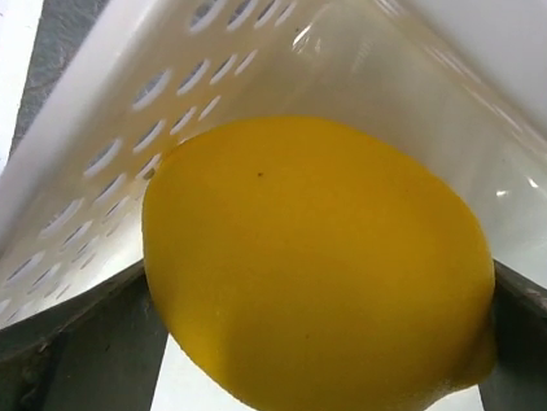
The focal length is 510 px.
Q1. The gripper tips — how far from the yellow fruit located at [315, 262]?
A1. Around 5.1 cm, I'd say.

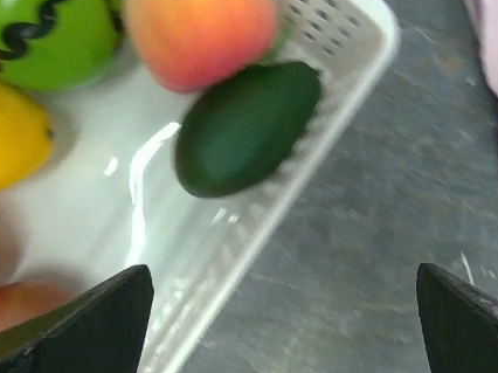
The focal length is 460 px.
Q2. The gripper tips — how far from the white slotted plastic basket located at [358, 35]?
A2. Around 14.6 cm, I'd say.

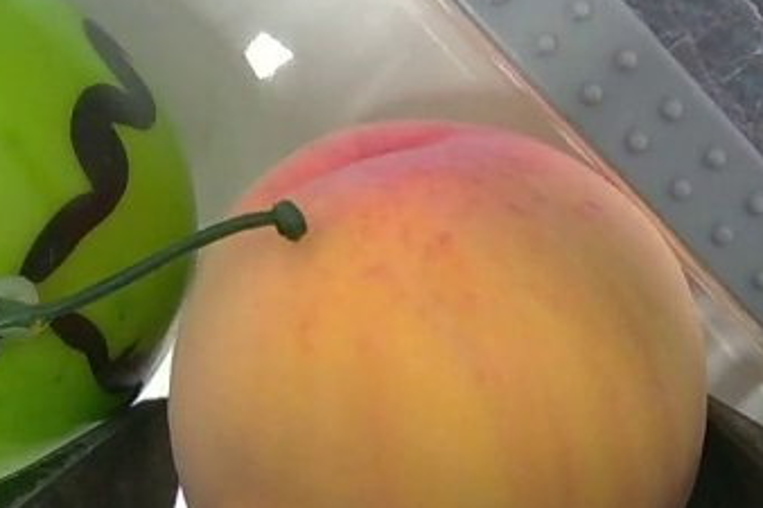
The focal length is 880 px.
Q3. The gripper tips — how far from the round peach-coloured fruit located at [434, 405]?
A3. Around 5.0 cm, I'd say.

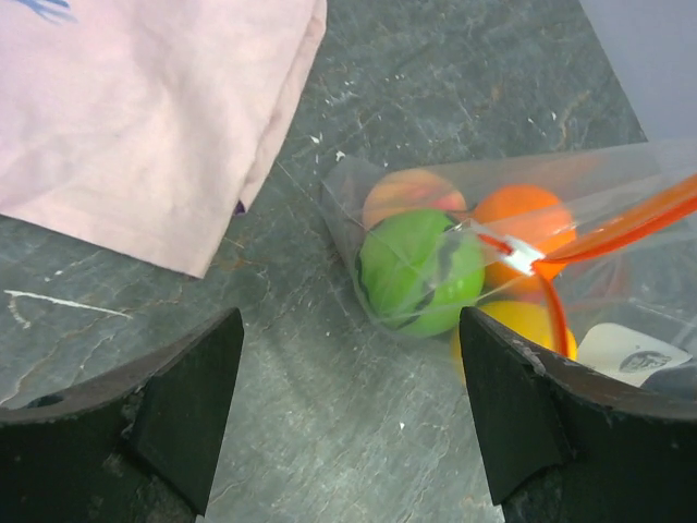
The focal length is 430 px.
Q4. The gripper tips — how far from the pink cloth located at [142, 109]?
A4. Around 23.9 cm, I'd say.

